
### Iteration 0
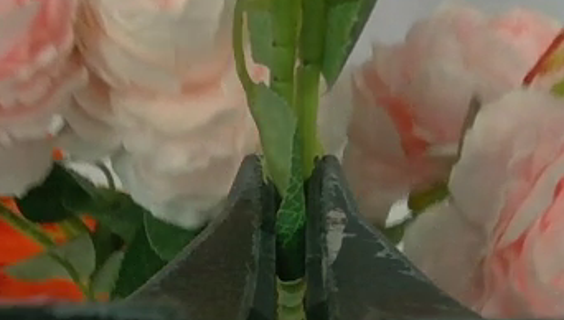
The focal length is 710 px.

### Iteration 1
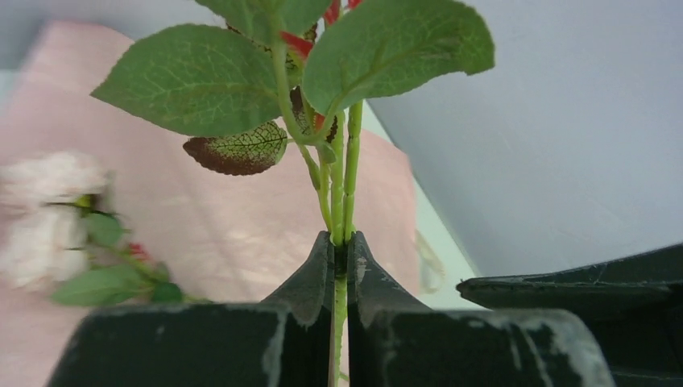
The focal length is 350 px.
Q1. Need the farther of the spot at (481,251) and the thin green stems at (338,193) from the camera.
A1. The spot at (481,251).

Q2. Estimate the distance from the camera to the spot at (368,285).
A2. 87 mm.

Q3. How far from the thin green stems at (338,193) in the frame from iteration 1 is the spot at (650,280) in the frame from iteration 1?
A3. 144 mm.

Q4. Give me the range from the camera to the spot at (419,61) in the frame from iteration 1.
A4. 88 mm.

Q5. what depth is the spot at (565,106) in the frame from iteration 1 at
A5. 585 mm.

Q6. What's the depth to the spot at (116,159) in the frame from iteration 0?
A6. 173 mm.

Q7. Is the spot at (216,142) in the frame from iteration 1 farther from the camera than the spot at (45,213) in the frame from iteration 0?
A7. No.

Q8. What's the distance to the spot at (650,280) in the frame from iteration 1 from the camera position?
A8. 150 mm.

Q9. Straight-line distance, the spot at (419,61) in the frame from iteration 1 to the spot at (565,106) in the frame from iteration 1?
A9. 620 mm.

